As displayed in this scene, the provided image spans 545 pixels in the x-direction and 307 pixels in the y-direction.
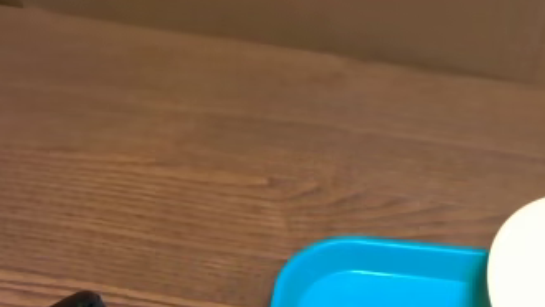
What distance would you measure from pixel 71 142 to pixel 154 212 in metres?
0.110

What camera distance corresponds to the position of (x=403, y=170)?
1.373 ft

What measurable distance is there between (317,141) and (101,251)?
18.9 cm

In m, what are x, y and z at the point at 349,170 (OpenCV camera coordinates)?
(0.061, 0.013, 0.417)

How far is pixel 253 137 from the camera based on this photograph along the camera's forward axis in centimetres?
45.1

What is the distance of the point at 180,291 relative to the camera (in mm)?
317

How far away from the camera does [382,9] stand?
57.0 centimetres

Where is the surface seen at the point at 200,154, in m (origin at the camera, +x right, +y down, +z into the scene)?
(-0.053, 0.000, 0.431)

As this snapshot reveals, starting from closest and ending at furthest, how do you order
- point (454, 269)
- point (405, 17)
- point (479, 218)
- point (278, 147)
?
point (454, 269) < point (479, 218) < point (278, 147) < point (405, 17)

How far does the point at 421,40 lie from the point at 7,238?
43.1cm

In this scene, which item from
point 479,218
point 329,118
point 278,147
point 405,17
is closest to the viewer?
point 479,218

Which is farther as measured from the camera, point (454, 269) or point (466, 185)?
point (466, 185)

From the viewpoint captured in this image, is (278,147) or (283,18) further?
(283,18)

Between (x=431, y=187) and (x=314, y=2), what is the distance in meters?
0.279

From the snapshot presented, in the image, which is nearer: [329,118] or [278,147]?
[278,147]

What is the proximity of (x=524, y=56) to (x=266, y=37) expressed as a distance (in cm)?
29.5

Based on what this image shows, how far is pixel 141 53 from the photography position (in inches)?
22.86

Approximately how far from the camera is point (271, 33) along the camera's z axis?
624 millimetres

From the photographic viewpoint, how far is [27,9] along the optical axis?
2.160 ft

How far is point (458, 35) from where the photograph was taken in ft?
1.846

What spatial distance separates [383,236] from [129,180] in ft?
0.599

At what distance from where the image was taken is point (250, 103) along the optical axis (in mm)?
500

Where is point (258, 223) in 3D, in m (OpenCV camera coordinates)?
(-0.007, 0.046, 0.365)
